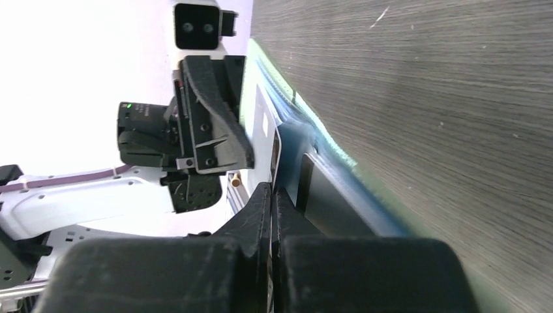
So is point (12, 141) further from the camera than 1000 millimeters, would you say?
No

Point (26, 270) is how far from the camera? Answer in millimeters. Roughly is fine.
335 millimeters

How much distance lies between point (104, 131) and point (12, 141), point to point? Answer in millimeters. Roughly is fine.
173 millimeters

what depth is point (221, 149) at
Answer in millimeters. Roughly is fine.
215 millimeters

